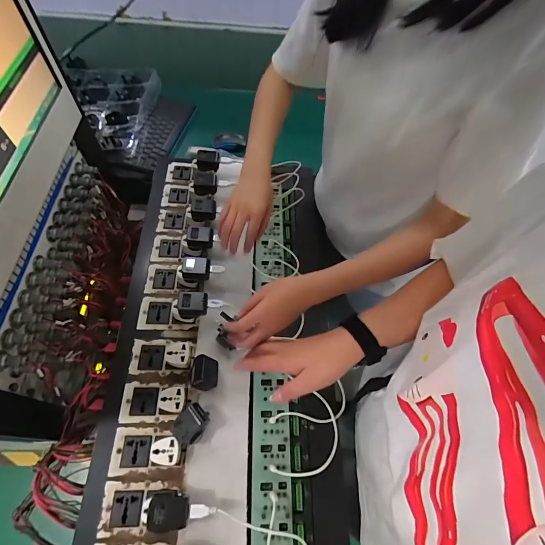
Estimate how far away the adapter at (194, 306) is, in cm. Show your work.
Endpoints: (176, 305), (207, 305)
Actual size ~ 5.3 cm
Apparent size = 207 - 176 = 31 px
Focal length ~ 320 px
Distance = focal length * actual size / apparent size = 320 * 5.3 / 31 = 54.7 cm
